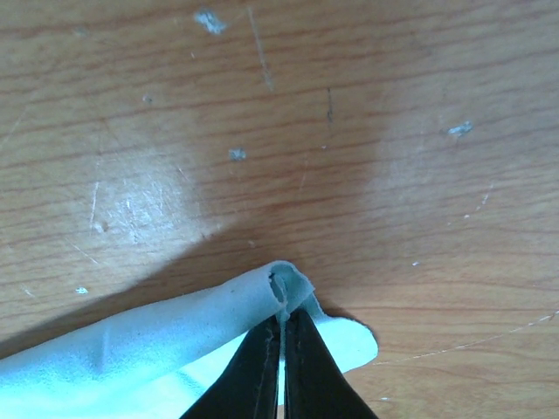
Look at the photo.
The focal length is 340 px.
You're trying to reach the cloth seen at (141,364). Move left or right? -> left
